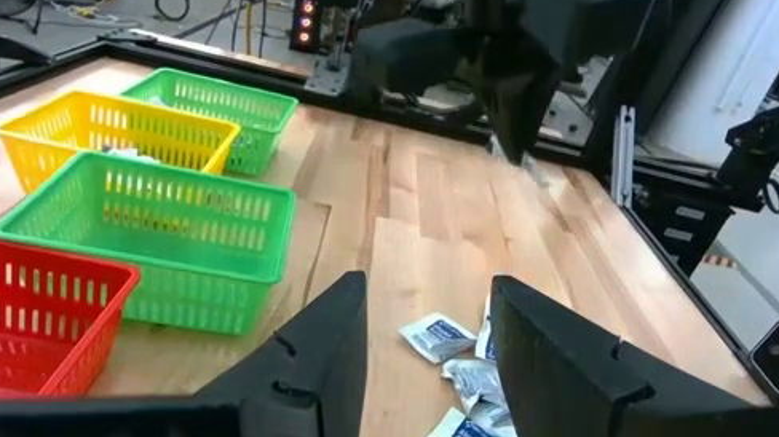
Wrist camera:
[request] Which is closer to the end-of-arm tool, the green bin at (189, 224) or the white printed packet at (438, 337)?
[reply] the white printed packet
